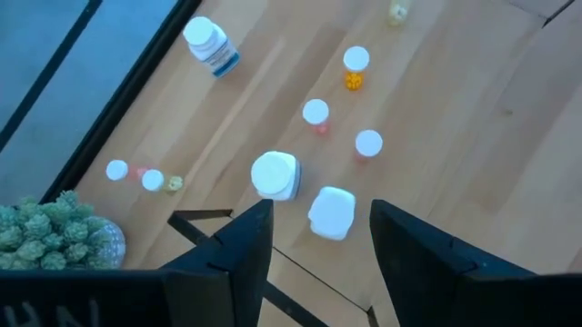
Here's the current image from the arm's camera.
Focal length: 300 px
**Question:** Please report the distance between the lens and pixel [427, 295]. Tell me briefly.
**Answer:** Approximately 0.067 meters.

**Question:** How far off is pixel [461, 27] from whoever took this picture? Tell me briefly.
**Answer:** Roughly 0.361 meters.

**Question:** Which one is farther, camera-wise: pixel [112, 114] or pixel [317, 155]? Tell me briefly.
**Answer:** The farther one is pixel [112, 114].

**Question:** what is distance of pixel [273, 81] to the camera
Tell me briefly.
**Answer:** I'd say 0.435 meters.

**Question:** So which is further, pixel [42, 232] or pixel [187, 144]? Tell me briefly.
**Answer:** Pixel [187, 144] is farther.

**Question:** Could you work out the distance between pixel [273, 81] and pixel [317, 155]? Tell me briefly.
**Answer:** ~0.146 meters

